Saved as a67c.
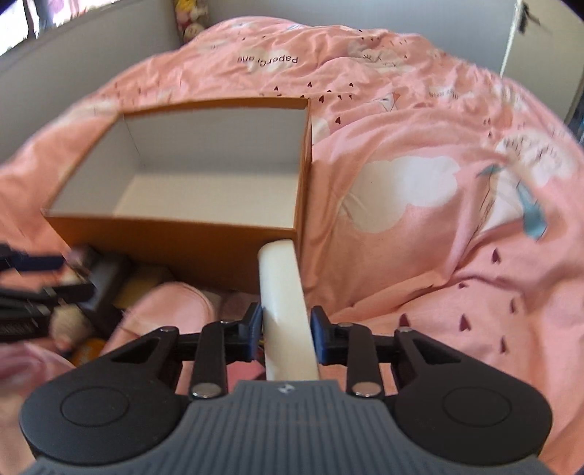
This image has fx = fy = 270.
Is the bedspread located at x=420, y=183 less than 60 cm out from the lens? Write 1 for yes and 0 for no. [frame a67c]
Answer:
1
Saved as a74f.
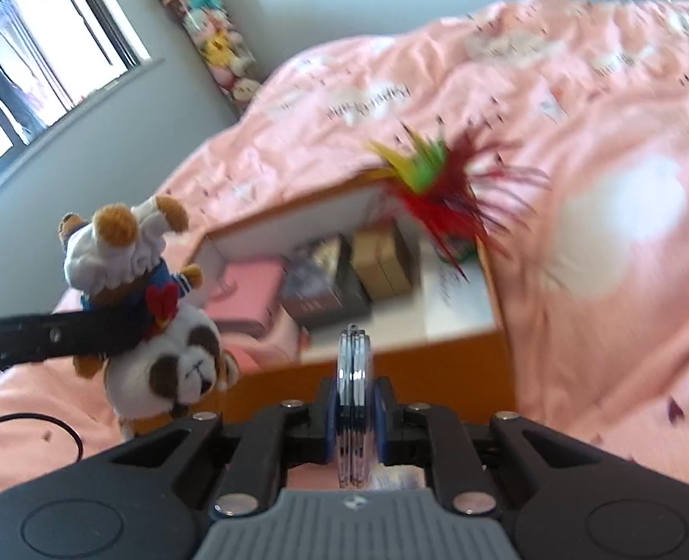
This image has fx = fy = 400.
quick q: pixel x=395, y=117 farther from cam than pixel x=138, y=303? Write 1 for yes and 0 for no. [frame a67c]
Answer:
1
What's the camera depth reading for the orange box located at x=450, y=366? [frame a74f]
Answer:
Roughly 22.3 cm
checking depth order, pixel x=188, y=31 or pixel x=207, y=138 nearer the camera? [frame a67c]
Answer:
Pixel x=207, y=138
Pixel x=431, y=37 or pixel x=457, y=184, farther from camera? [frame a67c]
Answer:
Pixel x=431, y=37
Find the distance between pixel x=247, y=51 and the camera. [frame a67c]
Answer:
Roughly 63.0 cm
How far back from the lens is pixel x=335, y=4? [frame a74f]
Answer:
Roughly 183.7 cm
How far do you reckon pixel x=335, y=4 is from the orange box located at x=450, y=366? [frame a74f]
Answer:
Roughly 224.3 cm
